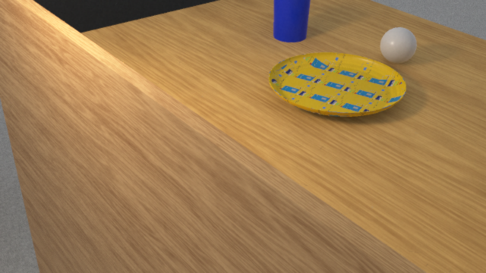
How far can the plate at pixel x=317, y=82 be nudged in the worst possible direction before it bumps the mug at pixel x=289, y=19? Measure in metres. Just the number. 0.111
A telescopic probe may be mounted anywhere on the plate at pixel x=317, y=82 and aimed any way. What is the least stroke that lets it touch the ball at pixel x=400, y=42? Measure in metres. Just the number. 0.039
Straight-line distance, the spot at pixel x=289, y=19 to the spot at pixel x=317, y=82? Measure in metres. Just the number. 0.201
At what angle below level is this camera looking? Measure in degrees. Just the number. 31
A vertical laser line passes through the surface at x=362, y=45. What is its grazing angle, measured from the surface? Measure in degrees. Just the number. 90
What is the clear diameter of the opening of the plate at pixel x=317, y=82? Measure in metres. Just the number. 0.229
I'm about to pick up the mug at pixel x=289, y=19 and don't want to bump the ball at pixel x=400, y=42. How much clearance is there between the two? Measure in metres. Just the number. 0.161
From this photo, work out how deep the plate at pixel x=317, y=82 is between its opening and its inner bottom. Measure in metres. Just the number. 0.018
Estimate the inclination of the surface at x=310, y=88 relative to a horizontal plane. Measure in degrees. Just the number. 0
